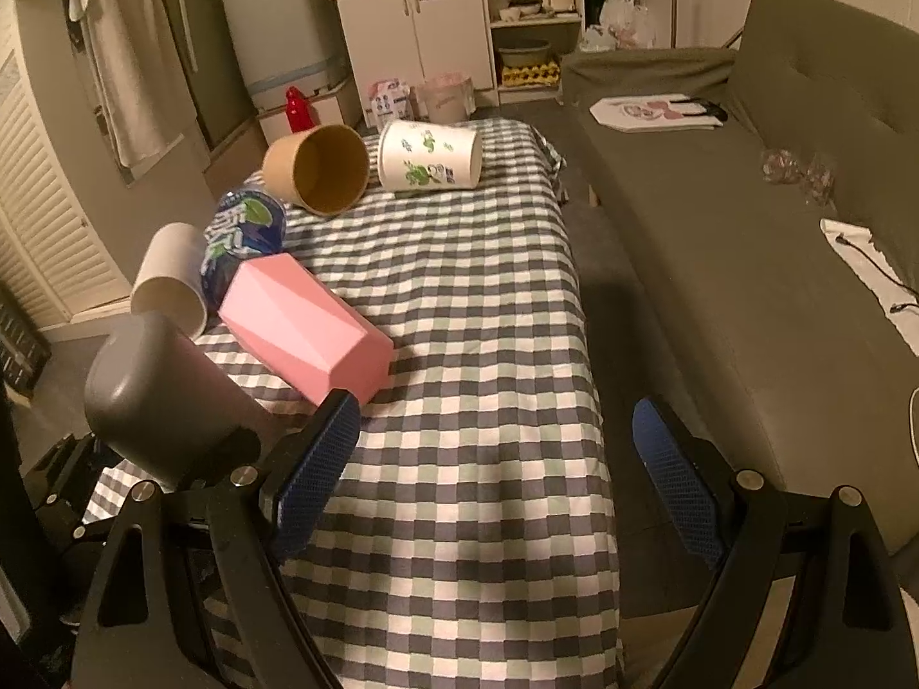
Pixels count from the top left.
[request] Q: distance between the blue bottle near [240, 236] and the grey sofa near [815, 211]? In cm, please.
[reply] 90.0 centimeters
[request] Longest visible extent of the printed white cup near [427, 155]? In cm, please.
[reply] 9.2 centimeters
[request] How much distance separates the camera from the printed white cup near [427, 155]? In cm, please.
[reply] 32.0 centimeters
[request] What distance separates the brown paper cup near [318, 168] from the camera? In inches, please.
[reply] 14.3 inches
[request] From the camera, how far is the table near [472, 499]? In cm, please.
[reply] 16.2 centimeters
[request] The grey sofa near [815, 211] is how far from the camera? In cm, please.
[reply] 59.6 centimeters
